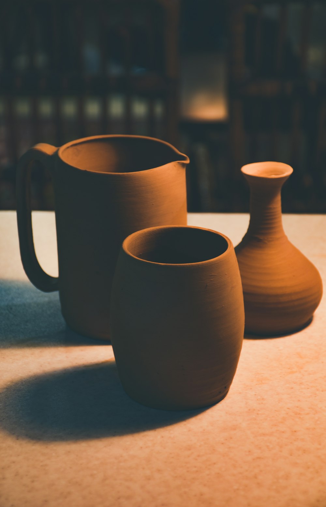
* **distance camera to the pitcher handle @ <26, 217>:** 72.2 cm.
